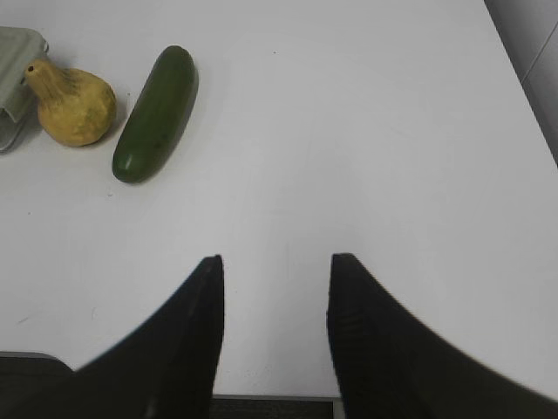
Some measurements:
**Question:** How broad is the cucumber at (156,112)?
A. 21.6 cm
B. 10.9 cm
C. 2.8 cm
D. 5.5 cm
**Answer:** D. 5.5 cm

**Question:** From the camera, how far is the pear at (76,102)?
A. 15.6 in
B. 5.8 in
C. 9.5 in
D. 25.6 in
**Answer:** A. 15.6 in

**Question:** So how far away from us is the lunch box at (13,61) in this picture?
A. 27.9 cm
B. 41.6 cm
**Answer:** B. 41.6 cm

